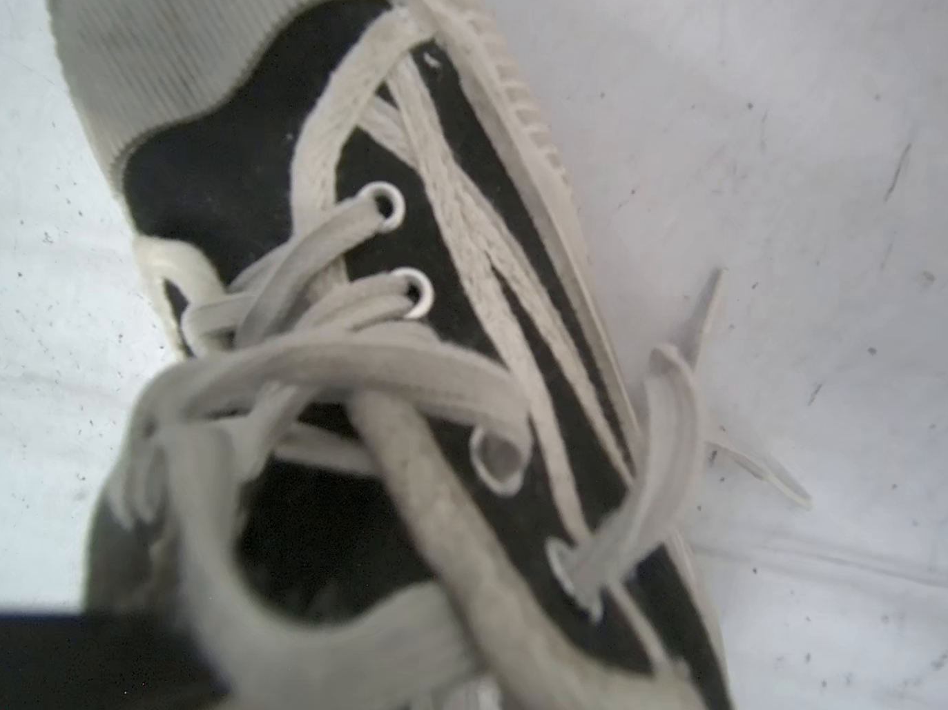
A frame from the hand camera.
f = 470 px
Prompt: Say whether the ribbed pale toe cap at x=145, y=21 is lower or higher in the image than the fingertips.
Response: Higher

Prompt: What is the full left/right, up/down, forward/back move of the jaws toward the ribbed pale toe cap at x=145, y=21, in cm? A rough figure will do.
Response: Left by 6 cm, then up by 9 cm, then forward by 4 cm

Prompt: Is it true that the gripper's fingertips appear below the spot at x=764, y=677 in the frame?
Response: No

